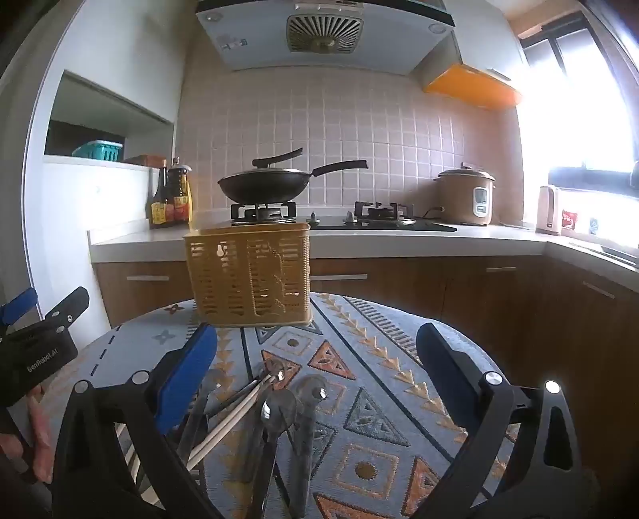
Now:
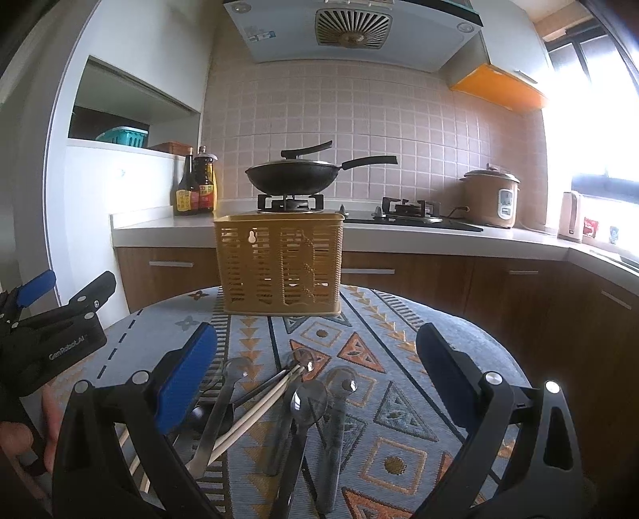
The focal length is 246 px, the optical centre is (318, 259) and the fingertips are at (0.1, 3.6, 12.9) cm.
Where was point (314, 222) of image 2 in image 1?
[281, 233]
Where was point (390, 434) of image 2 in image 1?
[360, 440]
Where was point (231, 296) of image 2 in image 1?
[204, 309]
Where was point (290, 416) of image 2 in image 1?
[261, 425]
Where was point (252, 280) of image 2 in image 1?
[224, 292]
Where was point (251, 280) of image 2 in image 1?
[222, 292]
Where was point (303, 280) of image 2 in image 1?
[273, 290]
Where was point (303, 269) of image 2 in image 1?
[272, 279]
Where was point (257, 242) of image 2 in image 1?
[226, 255]
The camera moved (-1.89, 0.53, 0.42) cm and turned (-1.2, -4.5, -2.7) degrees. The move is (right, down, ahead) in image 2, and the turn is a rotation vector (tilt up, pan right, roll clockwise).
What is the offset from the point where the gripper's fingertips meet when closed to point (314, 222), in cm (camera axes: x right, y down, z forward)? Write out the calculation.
Same point in image 1: (281, 233)
Lens distortion: too large to triangulate
Depth ≈ 32.2 cm
Right of the camera ≈ -0.5 cm
Down from the camera ≈ -5.0 cm
Offset = (right, down, depth) - fingertips = (-0.5, -5.0, 32.2) - (0.1, 3.6, 12.9) = (-0.6, -8.6, 19.3) cm
Between the fingers? no
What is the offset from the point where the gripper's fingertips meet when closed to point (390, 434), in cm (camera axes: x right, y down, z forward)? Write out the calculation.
Same point in image 1: (360, 440)
Lens distortion: too large to triangulate
Depth ≈ 16.4 cm
Right of the camera ≈ 6.1 cm
Down from the camera ≈ 14.8 cm
Offset = (right, down, depth) - fingertips = (6.1, 14.8, 16.4) - (0.1, 3.6, 12.9) = (6.0, 11.2, 3.5) cm
Between the fingers? no
